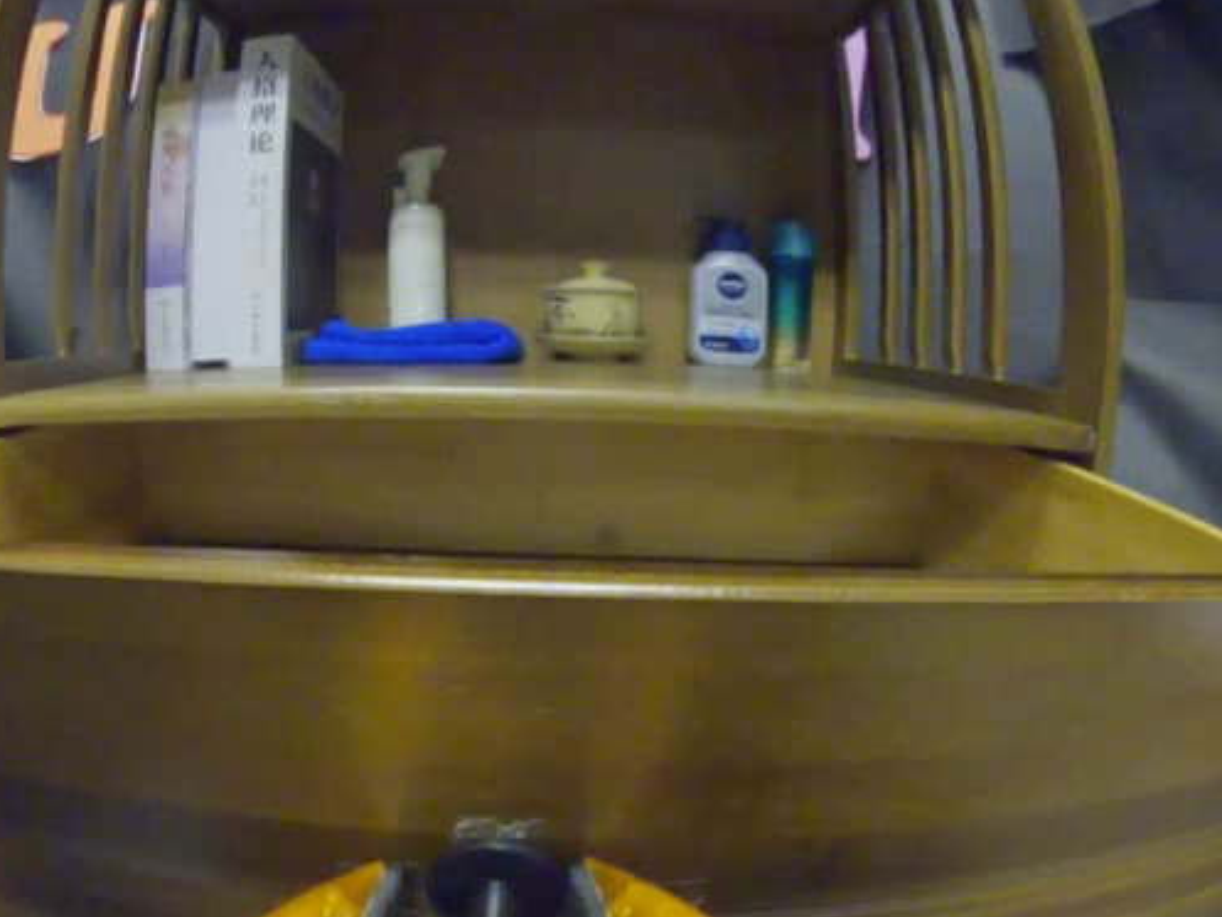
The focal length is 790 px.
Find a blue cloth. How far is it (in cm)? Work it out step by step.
Pixel: (414, 345)
Edges: (303, 341), (522, 341)
Apparent span = 522 - 303 = 219 px
Physical span ≈ 13.9 cm
Distance = focal length * physical span / apparent span = 790 * 13.9 / 219 = 50.1 cm
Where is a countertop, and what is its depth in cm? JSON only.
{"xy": [527, 397], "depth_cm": 29.8}
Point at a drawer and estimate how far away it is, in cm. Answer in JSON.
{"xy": [527, 719], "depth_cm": 13.3}
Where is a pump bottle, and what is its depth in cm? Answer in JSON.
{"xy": [416, 239], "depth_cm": 54.8}
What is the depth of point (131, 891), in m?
0.153
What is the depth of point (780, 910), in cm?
14.6
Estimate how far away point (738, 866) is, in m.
0.143
